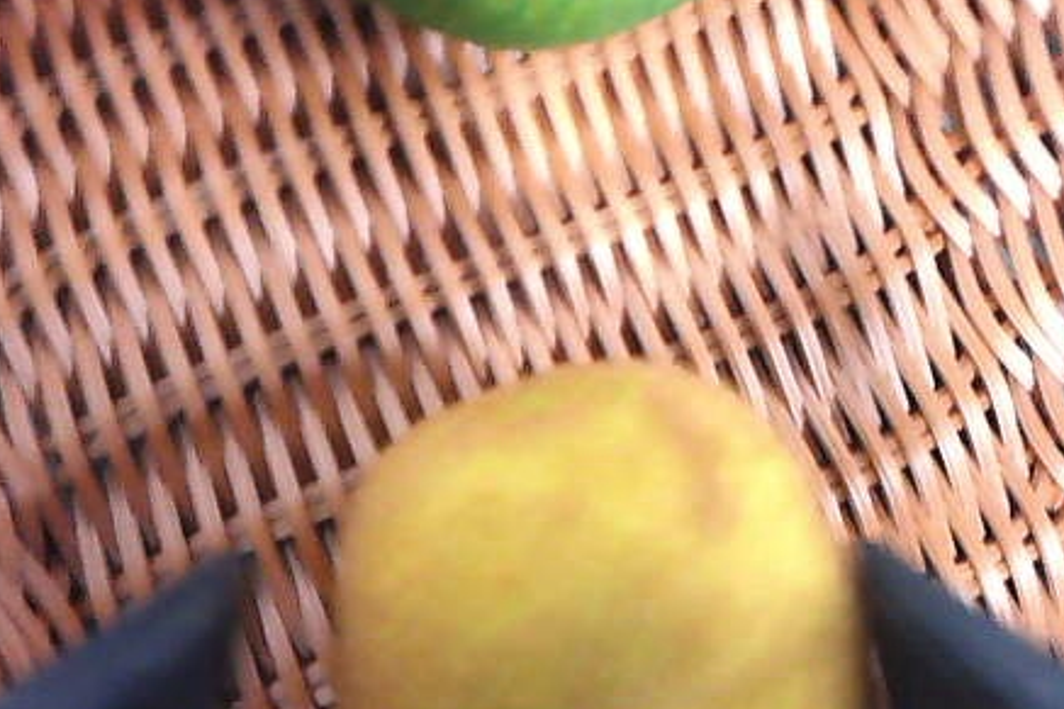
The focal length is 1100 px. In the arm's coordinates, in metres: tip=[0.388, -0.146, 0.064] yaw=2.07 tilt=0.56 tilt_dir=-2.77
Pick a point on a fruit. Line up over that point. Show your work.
Fruit: pixel (602, 678)
Spot straight below the gripper: (563, 574)
Error right in the picture ≈ 0.002 m
Error up in the picture ≈ -0.008 m
Picture right, in the arm's axes = (cos(yaw), sin(yaw)) = (cos(2.07), sin(2.07)) = (-0.479, 0.878)
Picture up, in the arm's axes = (-sin(yaw), cos(yaw)) = (-0.878, -0.479)
Move = error right × picture right + error up × picture up = 0.002 × (-0.479, 0.878) + (-0.008) × (-0.878, -0.479) = (0.006, 0.006) m
Goal = tip + move = (0.388, -0.146) + (0.006, 0.006) = (0.394, -0.140) m
Length of the move = √(0.006² + 0.006²) = 0.008 m
Lined up before the move (within 0.02 m)? 0.008 < 0.02, so yes
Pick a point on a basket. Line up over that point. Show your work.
Basket: pixel (142, 227)
Spot straight below the gripper: (563, 574)
Error right in the picture ≈ -0.055 m
Error up in the picture ≈ 0.046 m
Picture right, in the arm's axes = (cos(yaw), sin(yaw)) = (cos(2.07), sin(2.07)) = (-0.479, 0.878)
Picture up, in the arm's axes = (-sin(yaw), cos(yaw)) = (-0.878, -0.479)
Move = error right × picture right + error up × picture up = -0.055 × (-0.479, 0.878) + 0.046 × (-0.878, -0.479) = (-0.014, -0.070) m
Goal = tip + move = (0.388, -0.146) + (-0.014, -0.070) = (0.374, -0.216) m
Length of the move = √((-0.014)² + (-0.070)²) = 0.071 m
Lined up before the move (within 0.02 m)? 0.071 ≥ 0.02, so no
